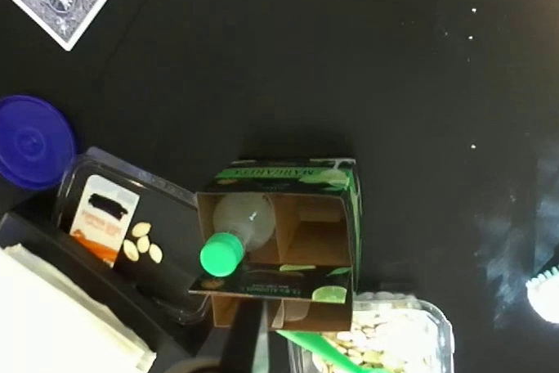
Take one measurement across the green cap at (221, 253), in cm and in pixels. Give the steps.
Physical size ≈ 3.0 cm
Endpoints: (209, 273), (234, 235)
Apparent size = sqrt((234 - 209)^2 + (273 - 235)^2) = 45 px
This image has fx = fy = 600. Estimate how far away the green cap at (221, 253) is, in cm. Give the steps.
Depth = focal length * physical size / apparent size = 600 * 3.0 / 45 = 40.0 cm
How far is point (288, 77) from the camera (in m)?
0.516
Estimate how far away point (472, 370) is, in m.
0.594
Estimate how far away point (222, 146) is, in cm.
54.7
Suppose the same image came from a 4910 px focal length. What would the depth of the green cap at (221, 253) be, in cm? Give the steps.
Depth = focal length * physical size / apparent size = 4910 * 3.0 / 45 = 327.3 cm
